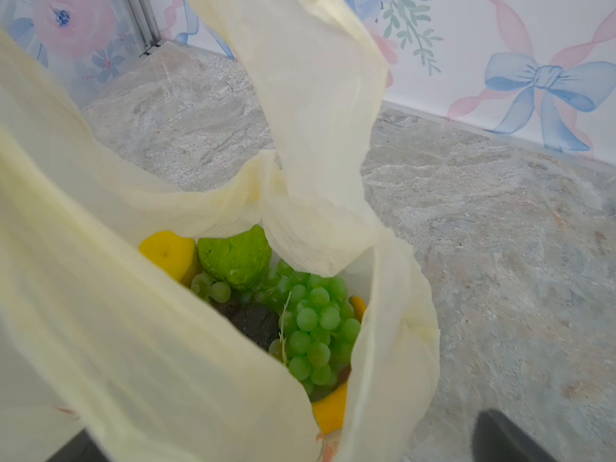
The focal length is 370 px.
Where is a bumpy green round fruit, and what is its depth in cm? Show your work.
Location: (236, 258)
Endpoints: (204, 268), (270, 252)
Size in pixels = sqrt((270 - 204)**2 + (268 - 252)**2) = 68 px
Real size ~ 6.5 cm
Distance from the camera = focal length * real size / size in pixels = 370 * 6.5 / 68 = 35.4 cm
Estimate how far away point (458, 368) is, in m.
0.347
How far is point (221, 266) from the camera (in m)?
0.346
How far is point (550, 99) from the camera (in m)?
0.472
